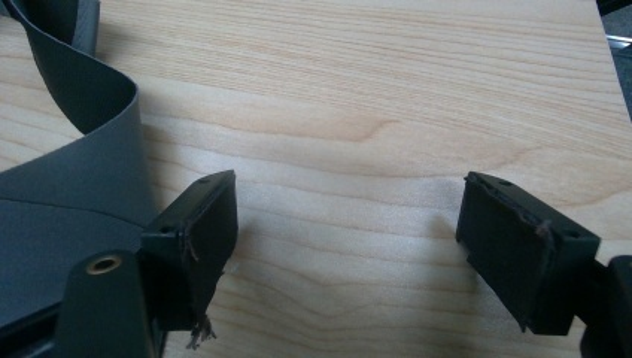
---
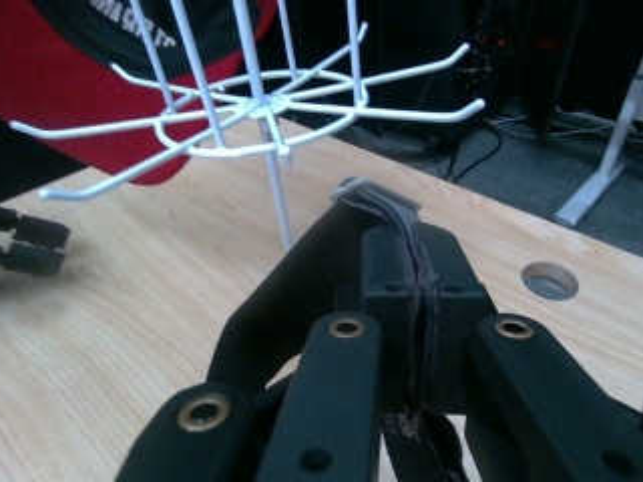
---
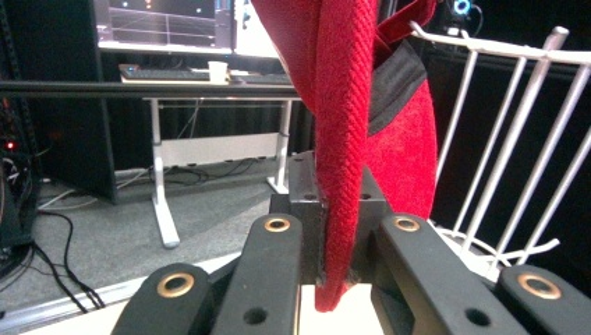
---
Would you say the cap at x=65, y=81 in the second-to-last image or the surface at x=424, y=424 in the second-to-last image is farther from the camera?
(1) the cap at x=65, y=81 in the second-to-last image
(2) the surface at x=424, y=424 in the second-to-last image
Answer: 1
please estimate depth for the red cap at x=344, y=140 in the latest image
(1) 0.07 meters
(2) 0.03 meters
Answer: 1
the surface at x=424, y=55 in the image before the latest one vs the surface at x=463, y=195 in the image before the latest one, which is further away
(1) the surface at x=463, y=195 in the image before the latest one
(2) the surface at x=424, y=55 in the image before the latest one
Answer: 2
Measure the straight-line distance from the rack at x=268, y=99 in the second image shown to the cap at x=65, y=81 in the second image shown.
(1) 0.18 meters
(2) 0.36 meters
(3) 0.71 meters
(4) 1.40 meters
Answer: 1
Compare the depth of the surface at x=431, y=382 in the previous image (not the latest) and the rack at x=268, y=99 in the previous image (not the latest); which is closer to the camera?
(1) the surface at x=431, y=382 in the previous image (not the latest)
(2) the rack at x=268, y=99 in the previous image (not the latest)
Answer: 1
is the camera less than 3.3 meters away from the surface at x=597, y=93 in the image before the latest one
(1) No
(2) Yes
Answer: 2
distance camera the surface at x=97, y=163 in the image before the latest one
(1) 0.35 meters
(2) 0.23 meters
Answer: 1
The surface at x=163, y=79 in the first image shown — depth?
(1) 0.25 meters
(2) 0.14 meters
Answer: 2
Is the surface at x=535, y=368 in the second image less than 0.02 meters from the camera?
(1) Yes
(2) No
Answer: 2
